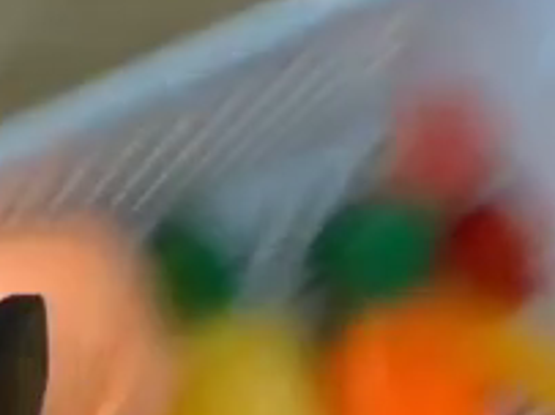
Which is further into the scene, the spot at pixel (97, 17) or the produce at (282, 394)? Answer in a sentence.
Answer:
It's the spot at pixel (97, 17).
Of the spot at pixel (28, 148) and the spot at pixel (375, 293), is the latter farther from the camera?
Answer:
Yes
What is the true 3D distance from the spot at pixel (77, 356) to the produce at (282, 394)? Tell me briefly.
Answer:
roughly 0.043 meters
